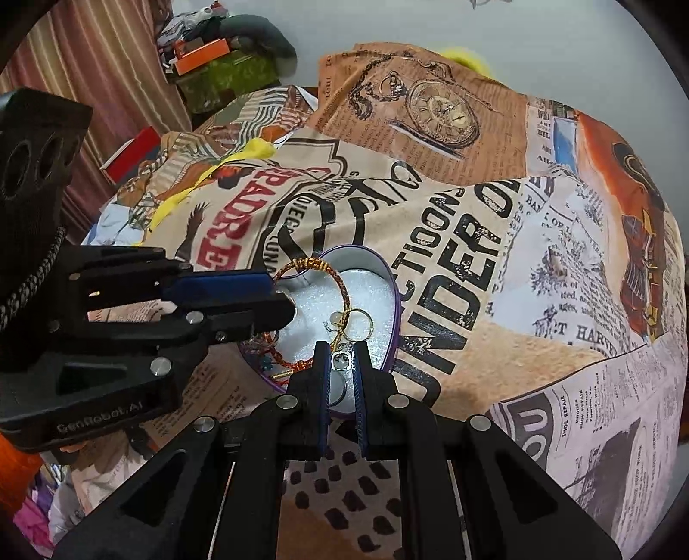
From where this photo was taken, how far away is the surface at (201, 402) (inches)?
It's 6.0 inches away.

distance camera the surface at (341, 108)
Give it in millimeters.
Maybe 346 millimeters.

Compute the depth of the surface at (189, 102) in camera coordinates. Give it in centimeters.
Roughly 114.4 centimeters.

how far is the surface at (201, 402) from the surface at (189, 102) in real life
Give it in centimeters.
Just about 173.2 centimeters.

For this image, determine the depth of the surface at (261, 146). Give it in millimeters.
Estimated at 399 millimeters.

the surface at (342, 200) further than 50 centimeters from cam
No.

